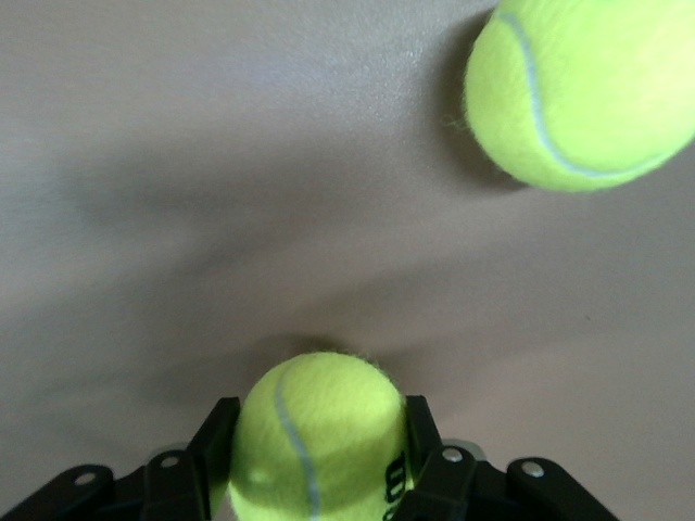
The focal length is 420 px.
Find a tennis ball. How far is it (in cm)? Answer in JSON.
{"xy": [319, 447], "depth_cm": 11.8}
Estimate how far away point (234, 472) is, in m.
0.129
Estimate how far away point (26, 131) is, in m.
0.144
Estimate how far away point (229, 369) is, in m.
0.179
